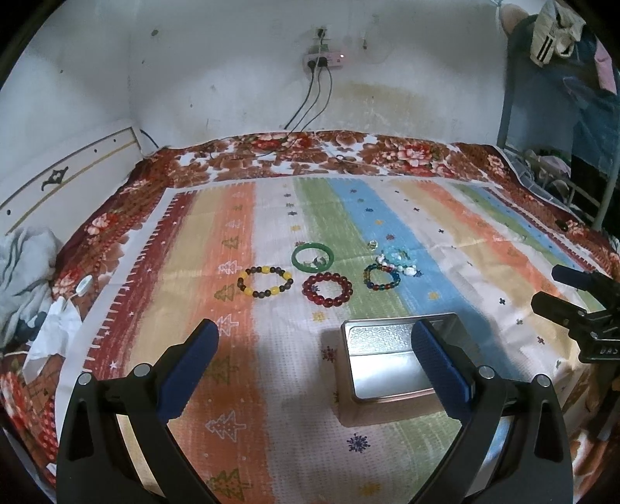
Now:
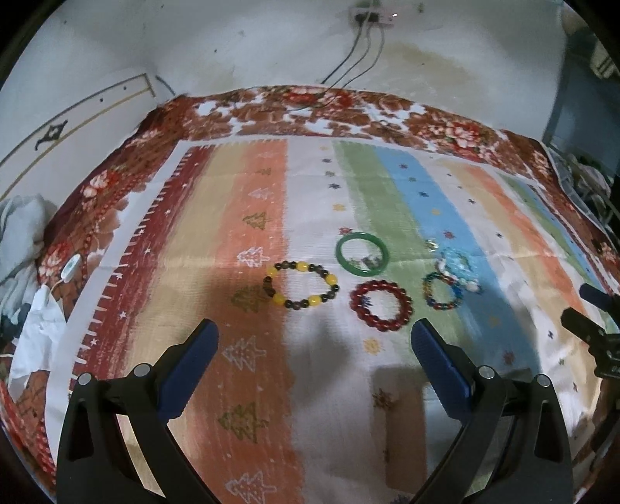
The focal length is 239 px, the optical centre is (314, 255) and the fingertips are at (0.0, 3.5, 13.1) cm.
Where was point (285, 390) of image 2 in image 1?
[252, 345]
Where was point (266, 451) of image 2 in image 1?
[237, 392]
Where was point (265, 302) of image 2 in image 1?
[238, 294]
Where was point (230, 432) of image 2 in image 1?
[210, 378]
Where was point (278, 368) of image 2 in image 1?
[247, 333]
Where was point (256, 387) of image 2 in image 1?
[230, 345]
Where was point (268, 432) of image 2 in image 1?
[238, 375]
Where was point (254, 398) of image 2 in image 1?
[228, 352]
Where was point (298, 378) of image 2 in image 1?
[261, 337]
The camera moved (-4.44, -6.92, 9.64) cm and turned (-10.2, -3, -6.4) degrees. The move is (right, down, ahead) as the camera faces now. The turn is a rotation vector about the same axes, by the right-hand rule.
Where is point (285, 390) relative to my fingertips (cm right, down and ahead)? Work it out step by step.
Same point in image 1: (252, 345)
Lens distortion: too large to triangulate
Estimated depth ≈ 19.4 cm
Right of the camera ≈ -2.6 cm
Down from the camera ≈ 12.4 cm
Offset = (right, down, depth) - fingertips = (-2.6, 12.4, 19.4) - (0.0, 3.5, 13.1) = (-2.6, 8.9, 6.3) cm
Would closing now pinch that exact spot? no
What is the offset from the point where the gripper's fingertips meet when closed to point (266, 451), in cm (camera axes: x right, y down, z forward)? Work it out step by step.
Same point in image 1: (237, 392)
Lens distortion: too large to triangulate
Estimated depth ≈ 15.1 cm
Right of the camera ≈ -4.1 cm
Down from the camera ≈ 16.9 cm
Offset = (right, down, depth) - fingertips = (-4.1, 16.9, 15.1) - (0.0, 3.5, 13.1) = (-4.1, 13.4, 2.0) cm
Would closing now pinch that exact spot? no
